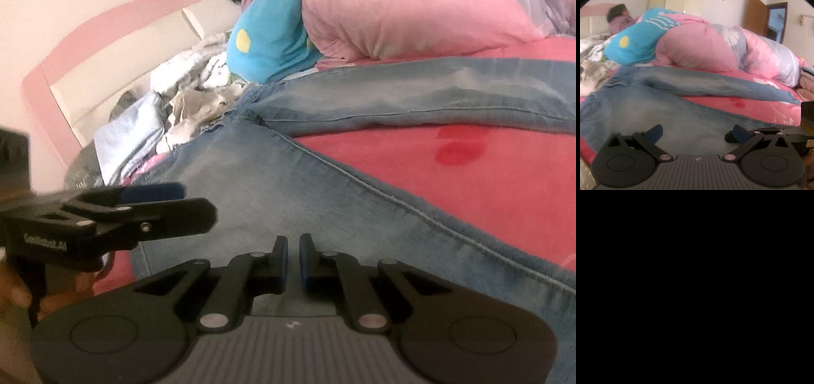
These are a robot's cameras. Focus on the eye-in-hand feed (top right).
what is distance of the pink bedsheet @ (x=763, y=111) to the camera
I need it in centimeters. It's roughly 29.4 cm from the lens.
How far does the pink duvet @ (x=700, y=48) lie from the point of view of this shot in centimeters? The camera is 42.1 cm from the pink duvet @ (x=700, y=48).
Camera distance of the jeans @ (x=682, y=87) in centimeters? Approximately 31.9 cm.
Work out how far the jeans @ (x=682, y=87) is from the pink bedsheet @ (x=763, y=111). I need it in centimeters. I'd say 25.8 cm.
I want the one farther from the camera, pixel (x=785, y=82) or pixel (x=749, y=17). I think pixel (x=749, y=17).
Which one is deeper in the image, pixel (x=746, y=90) or pixel (x=763, y=23)? Pixel (x=763, y=23) is the farther one.
Which has more distance from the camera: pixel (x=638, y=76) or pixel (x=660, y=57)? Pixel (x=660, y=57) is farther.
